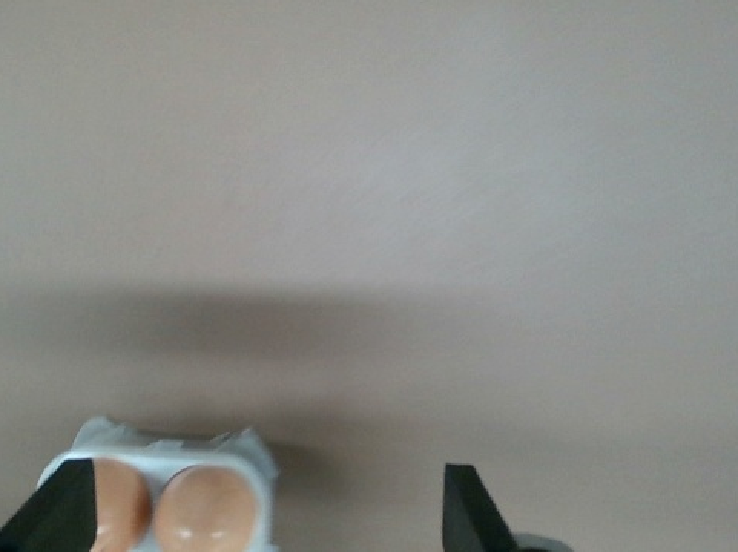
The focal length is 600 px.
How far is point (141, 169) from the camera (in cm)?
28.8
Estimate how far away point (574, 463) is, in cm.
28.0
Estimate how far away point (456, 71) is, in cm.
28.0
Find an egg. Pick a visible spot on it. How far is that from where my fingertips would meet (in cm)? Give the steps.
Where the fingertips would meet: at (274, 476), depth ~ 16.4 cm
Egg: at (209, 506), depth ~ 22.7 cm
Ahead = object depth - fingertip depth = 22.7 - 16.4 = 6.3 cm
Right of the fingertips ~ -2.9 cm
Down from the fingertips ~ 3.5 cm
Distance = sqrt(ahead**2 + right**2 + down**2) = sqrt(6.3**2 + (-2.9)**2 + 3.5**2) = 7.8 cm
